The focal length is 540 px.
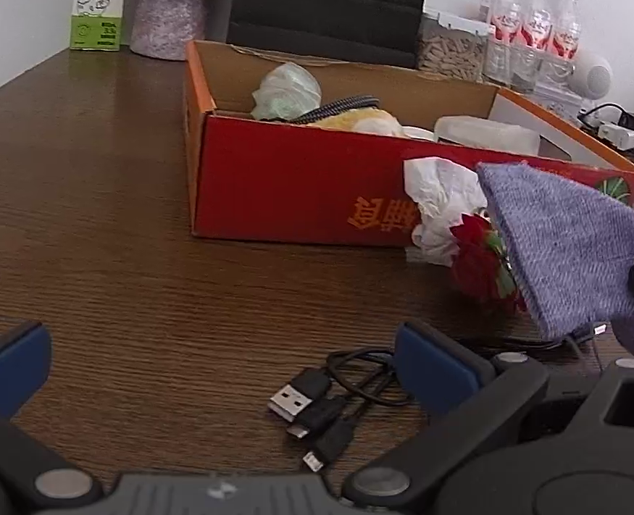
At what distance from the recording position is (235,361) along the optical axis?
0.220 metres

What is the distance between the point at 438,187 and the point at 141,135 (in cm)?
25.1

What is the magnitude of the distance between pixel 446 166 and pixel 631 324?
13.3 cm

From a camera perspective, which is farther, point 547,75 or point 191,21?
point 547,75

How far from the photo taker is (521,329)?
0.929ft

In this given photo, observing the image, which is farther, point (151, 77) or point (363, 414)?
point (151, 77)

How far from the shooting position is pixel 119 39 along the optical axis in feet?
2.192

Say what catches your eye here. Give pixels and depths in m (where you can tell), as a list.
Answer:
- black USB cable [330,407]
- box [301,186]: 0.289 m
- pouch [584,258]: 0.209 m

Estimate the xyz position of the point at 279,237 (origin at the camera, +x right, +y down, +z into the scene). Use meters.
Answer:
(-0.021, -0.011, 0.306)

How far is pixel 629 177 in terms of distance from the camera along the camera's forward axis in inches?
13.85

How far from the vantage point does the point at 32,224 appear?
27.2cm

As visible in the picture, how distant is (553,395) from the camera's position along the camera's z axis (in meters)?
0.094

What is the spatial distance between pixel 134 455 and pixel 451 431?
0.128m

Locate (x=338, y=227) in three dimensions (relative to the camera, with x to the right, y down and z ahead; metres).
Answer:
(0.012, -0.017, 0.310)

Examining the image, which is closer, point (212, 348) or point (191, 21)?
point (212, 348)

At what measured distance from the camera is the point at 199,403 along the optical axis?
0.646ft

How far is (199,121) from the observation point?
0.864 ft

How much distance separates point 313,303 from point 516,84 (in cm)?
59.0
